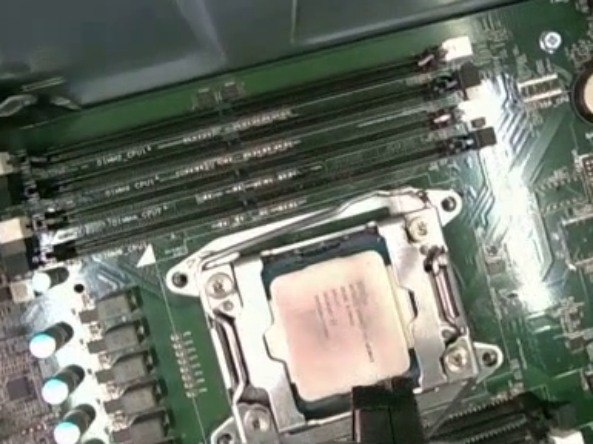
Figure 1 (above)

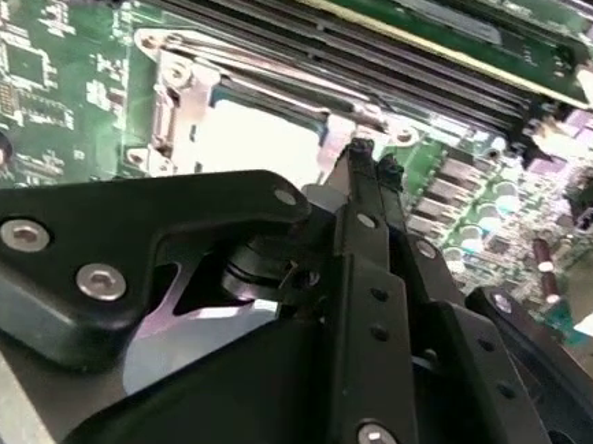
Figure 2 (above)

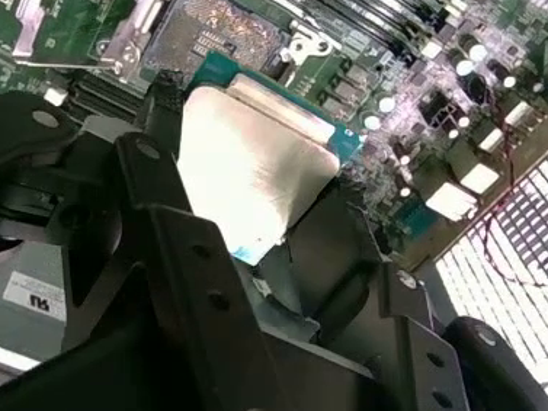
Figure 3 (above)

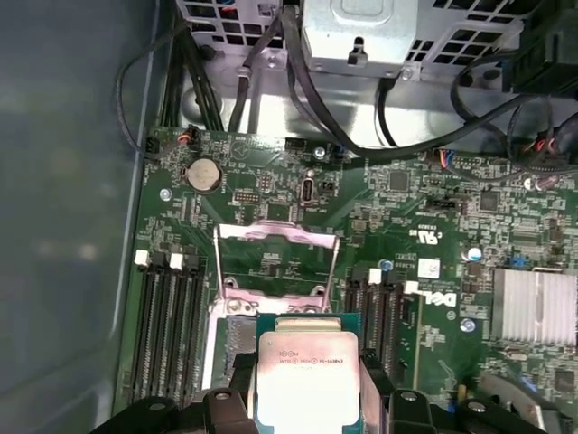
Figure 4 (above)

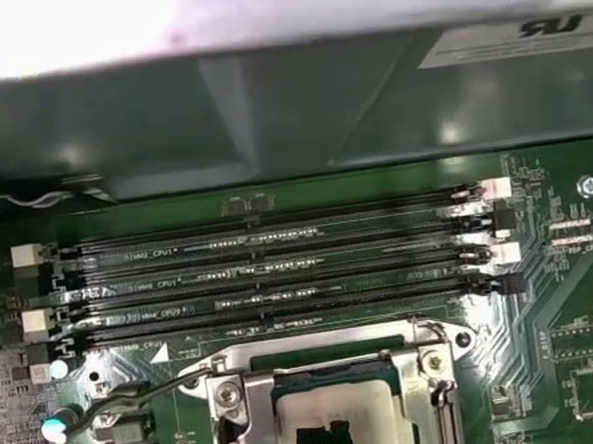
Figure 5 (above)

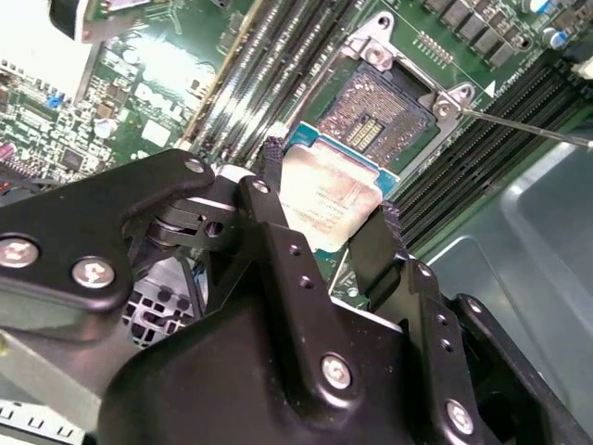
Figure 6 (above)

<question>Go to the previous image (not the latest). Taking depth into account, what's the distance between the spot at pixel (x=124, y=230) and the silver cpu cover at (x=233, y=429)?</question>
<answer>0.076 meters</answer>
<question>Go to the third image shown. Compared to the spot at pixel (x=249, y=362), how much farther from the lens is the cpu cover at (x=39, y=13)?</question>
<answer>0.198 meters</answer>
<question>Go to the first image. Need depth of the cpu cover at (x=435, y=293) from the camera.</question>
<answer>0.205 meters</answer>
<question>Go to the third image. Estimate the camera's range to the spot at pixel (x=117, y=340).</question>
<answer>0.072 meters</answer>
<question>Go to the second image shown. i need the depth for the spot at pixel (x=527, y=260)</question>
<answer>0.224 meters</answer>
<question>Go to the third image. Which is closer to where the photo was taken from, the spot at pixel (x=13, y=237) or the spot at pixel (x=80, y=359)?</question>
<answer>The spot at pixel (x=80, y=359)</answer>
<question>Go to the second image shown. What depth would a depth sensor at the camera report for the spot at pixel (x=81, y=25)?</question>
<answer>0.187 meters</answer>
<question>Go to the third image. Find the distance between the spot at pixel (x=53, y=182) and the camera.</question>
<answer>0.096 meters</answer>
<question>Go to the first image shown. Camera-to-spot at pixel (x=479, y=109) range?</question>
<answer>0.198 meters</answer>
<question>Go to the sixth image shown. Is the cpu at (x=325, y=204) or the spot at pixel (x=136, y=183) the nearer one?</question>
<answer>The spot at pixel (x=136, y=183)</answer>
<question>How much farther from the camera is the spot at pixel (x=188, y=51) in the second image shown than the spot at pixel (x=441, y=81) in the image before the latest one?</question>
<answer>0.090 meters</answer>
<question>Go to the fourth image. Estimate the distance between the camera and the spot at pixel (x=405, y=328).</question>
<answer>0.204 meters</answer>
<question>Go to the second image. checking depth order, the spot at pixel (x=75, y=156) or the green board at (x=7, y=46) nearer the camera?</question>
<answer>The green board at (x=7, y=46)</answer>
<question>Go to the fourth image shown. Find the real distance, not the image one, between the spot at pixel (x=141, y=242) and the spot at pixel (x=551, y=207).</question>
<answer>0.261 meters</answer>
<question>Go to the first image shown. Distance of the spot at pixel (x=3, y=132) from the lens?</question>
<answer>0.204 meters</answer>
